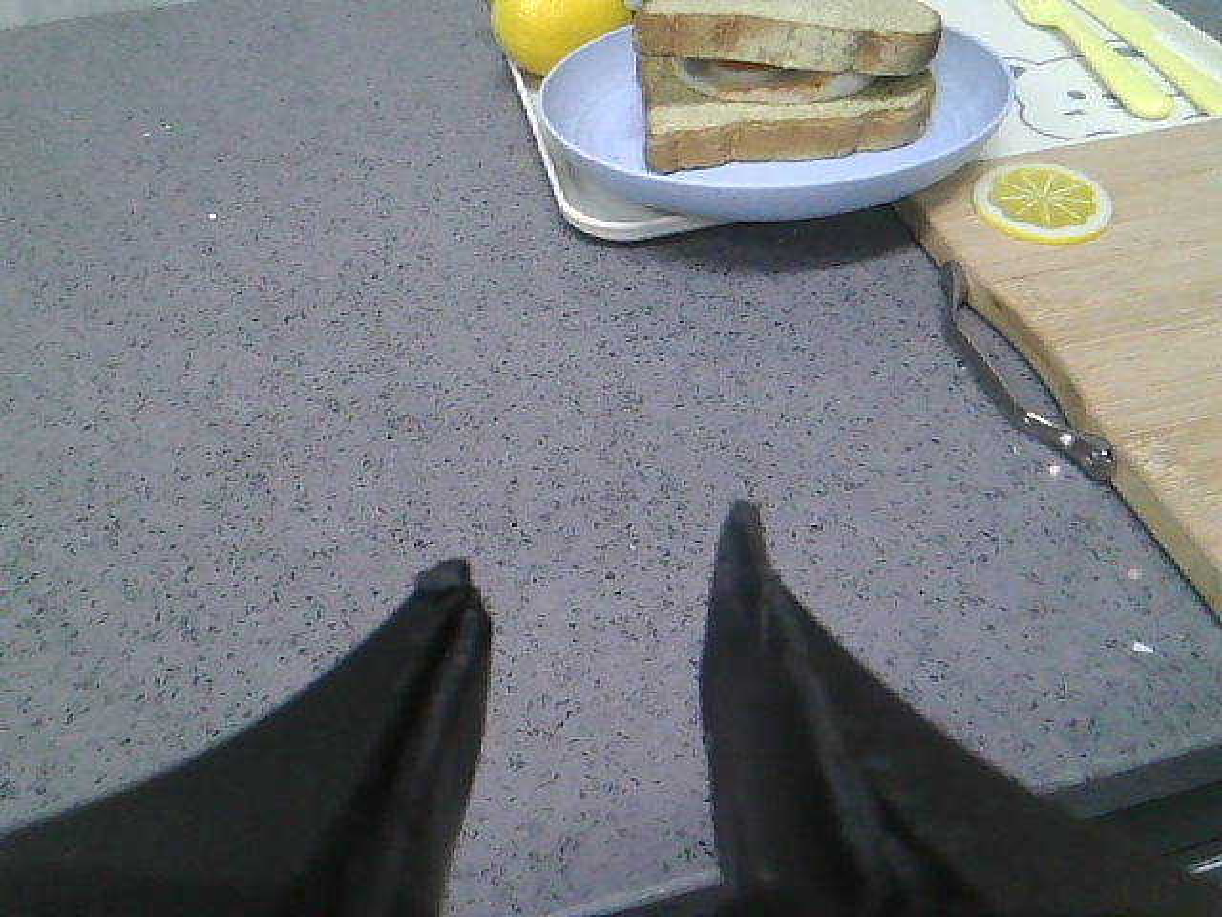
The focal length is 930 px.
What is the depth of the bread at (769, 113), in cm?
42.9
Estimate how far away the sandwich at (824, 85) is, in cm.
44.6
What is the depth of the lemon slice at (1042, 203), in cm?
39.1
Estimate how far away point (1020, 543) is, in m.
0.310
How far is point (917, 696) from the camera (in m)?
0.276
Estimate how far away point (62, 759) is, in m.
0.277
